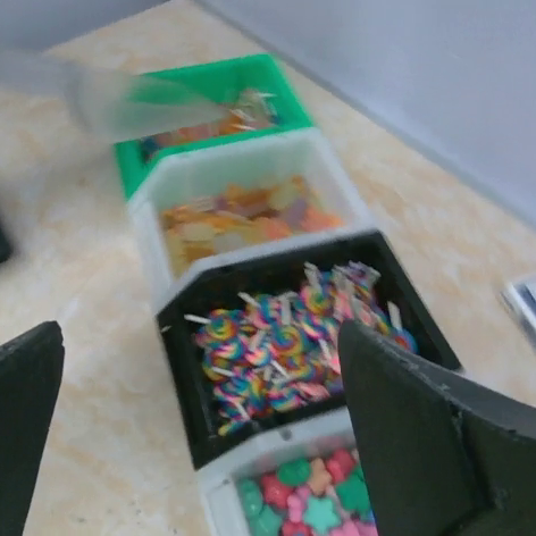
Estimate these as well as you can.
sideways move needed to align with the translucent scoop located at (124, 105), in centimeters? Left by 6 centimeters
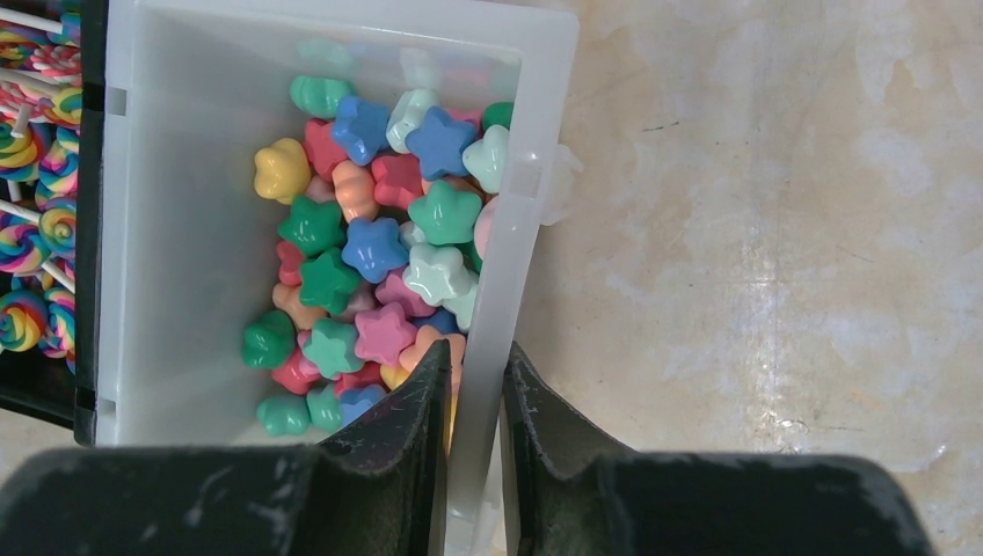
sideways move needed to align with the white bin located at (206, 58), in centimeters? Left by 8 centimeters
